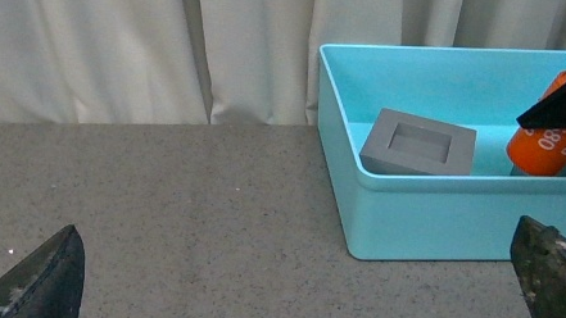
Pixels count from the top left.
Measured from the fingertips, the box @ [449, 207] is 0.338 m away.
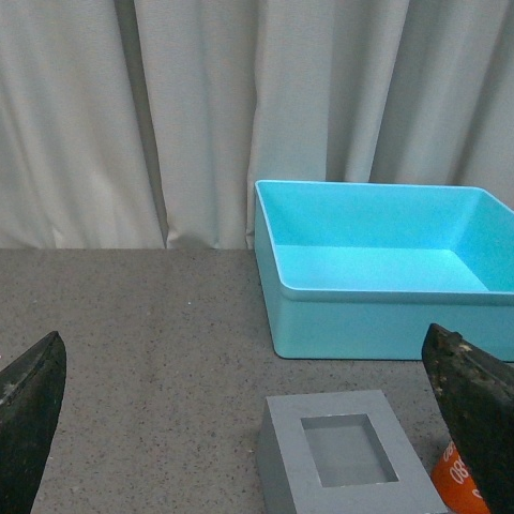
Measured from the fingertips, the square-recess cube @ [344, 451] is 0.239 m away.
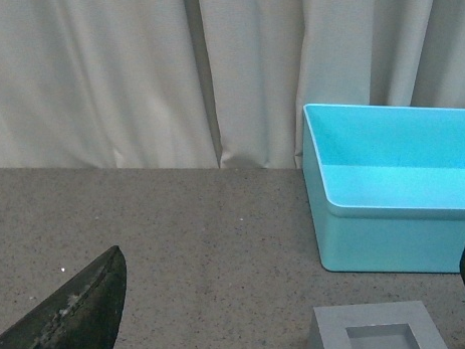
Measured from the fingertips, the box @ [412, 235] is 0.341 m away.
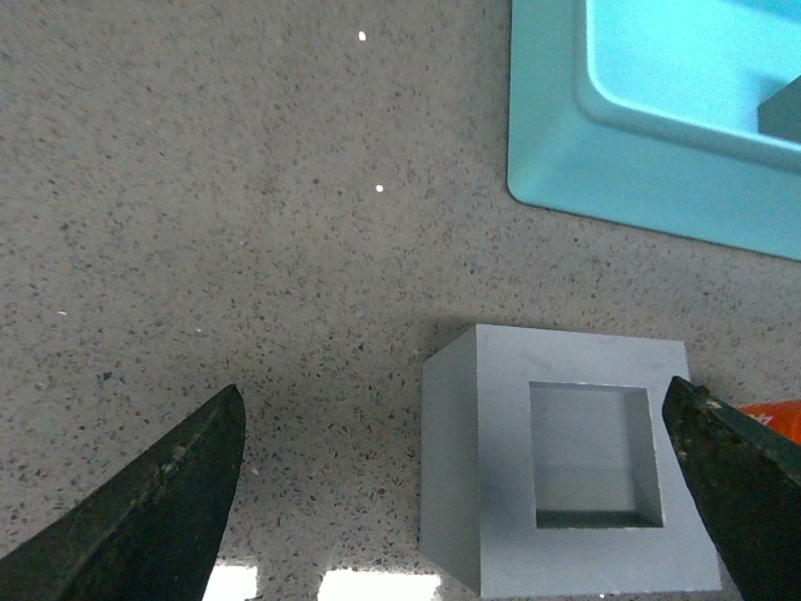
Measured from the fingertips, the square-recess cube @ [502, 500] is 0.081 m away.
